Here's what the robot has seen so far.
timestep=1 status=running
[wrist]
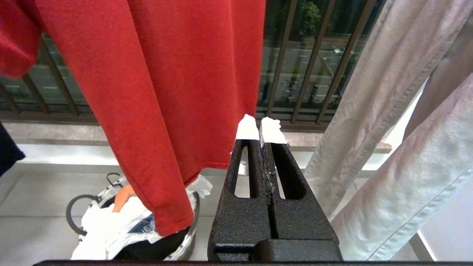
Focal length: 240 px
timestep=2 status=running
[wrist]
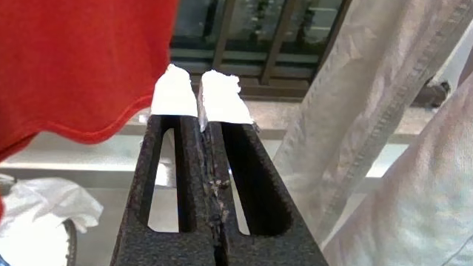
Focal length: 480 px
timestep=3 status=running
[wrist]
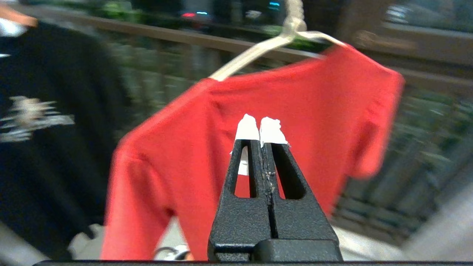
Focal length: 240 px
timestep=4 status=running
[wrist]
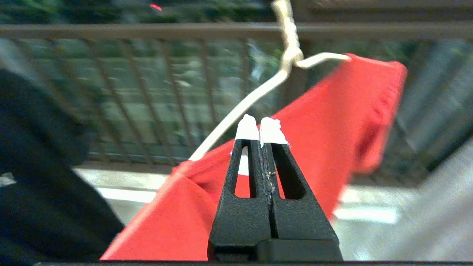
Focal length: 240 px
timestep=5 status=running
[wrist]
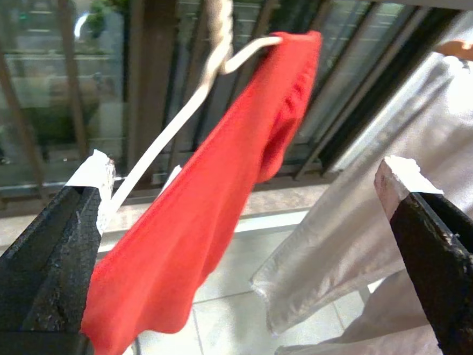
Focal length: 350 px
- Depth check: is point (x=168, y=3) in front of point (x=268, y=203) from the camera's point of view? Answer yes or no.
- yes
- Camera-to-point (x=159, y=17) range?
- 25.7 in
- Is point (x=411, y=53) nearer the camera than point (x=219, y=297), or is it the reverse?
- point (x=411, y=53)
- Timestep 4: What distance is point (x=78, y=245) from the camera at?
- 28.4 in
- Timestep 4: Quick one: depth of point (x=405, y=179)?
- 44.9 in
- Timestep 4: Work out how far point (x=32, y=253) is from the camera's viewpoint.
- 23.8 in
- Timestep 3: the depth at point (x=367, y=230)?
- 42.3 in
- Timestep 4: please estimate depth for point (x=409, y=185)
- 45.2 in
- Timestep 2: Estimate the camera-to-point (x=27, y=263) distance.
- 29.4 in
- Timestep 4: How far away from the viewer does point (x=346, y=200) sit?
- 44.5 in
